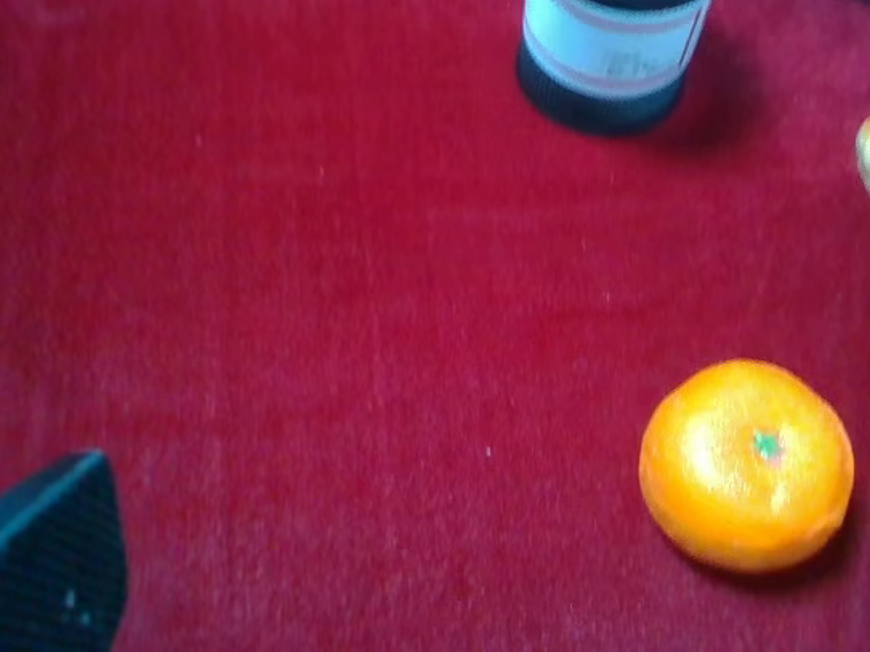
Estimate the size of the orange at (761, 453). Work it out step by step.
Real size ~ 7.3 cm
Edge pixels: (673, 542), (819, 396)
Size in pixels = sqrt((819 - 673)**2 + (542 - 396)**2) = 206 px
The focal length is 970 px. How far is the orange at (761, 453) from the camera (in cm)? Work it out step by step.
Depth = focal length * real size / size in pixels = 970 * 7.3 / 206 = 34.4 cm
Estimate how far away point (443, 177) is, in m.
0.431
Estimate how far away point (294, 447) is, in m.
0.370
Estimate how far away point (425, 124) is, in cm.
44.3
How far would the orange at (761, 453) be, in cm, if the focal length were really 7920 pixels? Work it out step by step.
Depth = focal length * real size / size in pixels = 7920 * 7.3 / 206 = 280.7 cm
